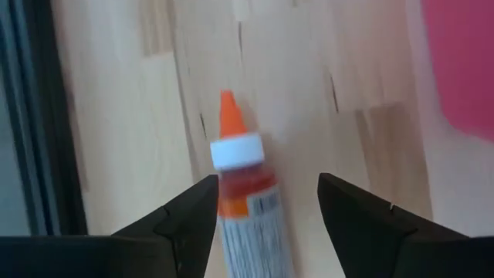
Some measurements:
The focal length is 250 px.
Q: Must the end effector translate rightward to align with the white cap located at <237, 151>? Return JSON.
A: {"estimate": false}
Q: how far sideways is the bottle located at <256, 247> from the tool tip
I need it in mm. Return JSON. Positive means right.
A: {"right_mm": -6}
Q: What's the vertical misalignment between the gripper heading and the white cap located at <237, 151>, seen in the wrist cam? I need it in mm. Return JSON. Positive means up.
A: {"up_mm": 8}
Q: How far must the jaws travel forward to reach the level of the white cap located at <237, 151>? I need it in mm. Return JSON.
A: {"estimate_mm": 19}
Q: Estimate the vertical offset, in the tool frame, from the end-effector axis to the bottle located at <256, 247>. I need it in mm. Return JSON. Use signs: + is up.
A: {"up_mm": -36}
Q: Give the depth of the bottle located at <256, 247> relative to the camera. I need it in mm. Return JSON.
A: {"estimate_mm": 123}
